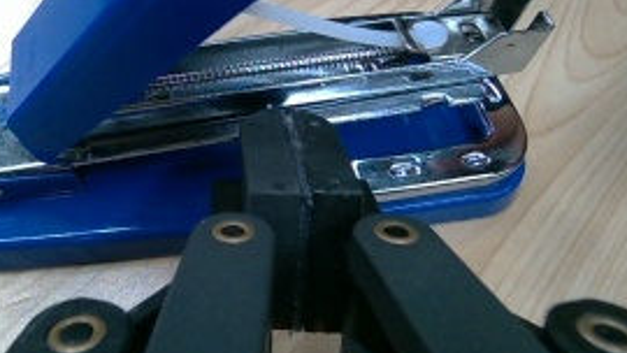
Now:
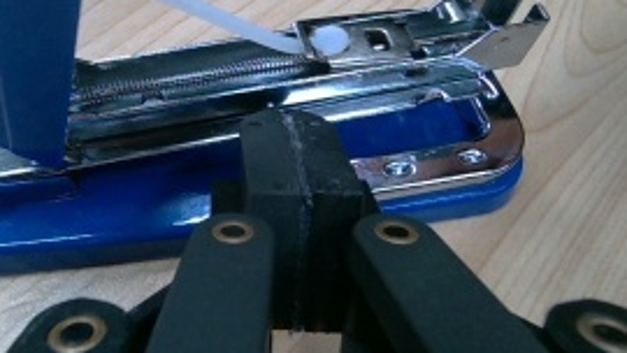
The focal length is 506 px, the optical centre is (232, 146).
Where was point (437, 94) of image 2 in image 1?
[442, 97]
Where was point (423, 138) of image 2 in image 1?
[427, 140]
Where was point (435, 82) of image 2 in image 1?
[439, 86]
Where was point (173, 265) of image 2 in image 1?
[174, 264]
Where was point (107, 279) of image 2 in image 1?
[111, 277]
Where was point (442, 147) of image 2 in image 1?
[445, 149]
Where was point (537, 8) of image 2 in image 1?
[542, 15]
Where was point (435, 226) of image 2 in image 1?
[436, 227]
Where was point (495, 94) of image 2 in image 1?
[499, 98]
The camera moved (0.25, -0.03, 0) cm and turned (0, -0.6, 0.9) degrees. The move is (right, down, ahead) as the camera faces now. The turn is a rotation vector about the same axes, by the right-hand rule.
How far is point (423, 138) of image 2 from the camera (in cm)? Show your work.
Same point in image 1: (427, 140)
Lens distortion: small
Without the rotation = (427, 140) rotated by (0, 0.6, -0.9) degrees = (433, 137)
Parallax in x = 433 - 423 = 10 px
Pixels from centre = 433 - 232 = 201 px
Depth = (focal length × move right - pixels from centre × move ahead) / parallax = (506 × 0.25 - 201 × 0) / 10 = (126.5 - 0) / 10 = 126.5 / 10 = 12.7 cm
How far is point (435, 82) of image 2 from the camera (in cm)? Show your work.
Same point in image 1: (439, 86)
Lens distortion: small
Without the rotation = (439, 86) rotated by (0, 0.6, -0.9) degrees = (444, 82)
Parallax in x = 444 - 435 = 9 px, too small to triangulate
Estimated depth ≈ 11.5 cm
